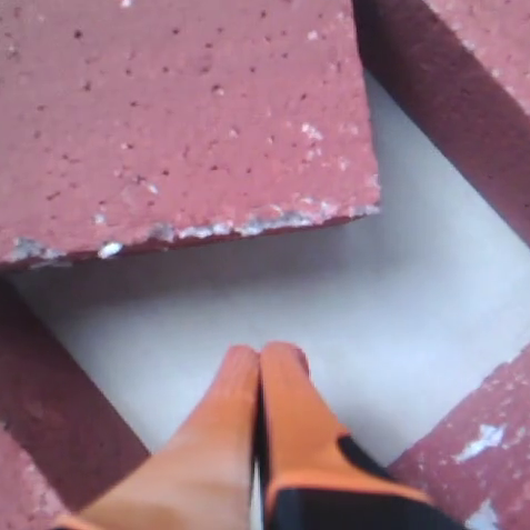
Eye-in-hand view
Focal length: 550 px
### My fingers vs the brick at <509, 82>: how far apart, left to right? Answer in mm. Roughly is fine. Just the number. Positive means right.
+51

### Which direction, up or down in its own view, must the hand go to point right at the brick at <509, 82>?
up

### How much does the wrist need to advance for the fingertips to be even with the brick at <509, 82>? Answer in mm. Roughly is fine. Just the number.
16

